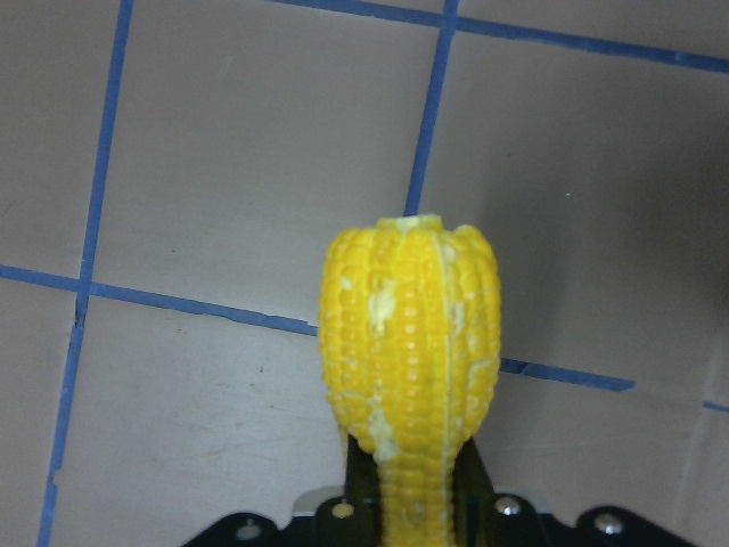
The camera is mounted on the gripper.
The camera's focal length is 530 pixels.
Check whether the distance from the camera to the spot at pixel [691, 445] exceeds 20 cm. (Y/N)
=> Y
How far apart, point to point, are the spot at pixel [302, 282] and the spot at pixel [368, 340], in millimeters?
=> ~267 mm
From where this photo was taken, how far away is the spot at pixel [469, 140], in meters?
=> Roughly 0.388 m from the viewpoint.
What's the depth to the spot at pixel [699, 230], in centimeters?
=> Estimated at 38.1 cm.
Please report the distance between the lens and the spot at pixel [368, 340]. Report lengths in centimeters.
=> It's 13.9 cm away.
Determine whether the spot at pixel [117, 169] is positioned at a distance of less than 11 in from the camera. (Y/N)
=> N
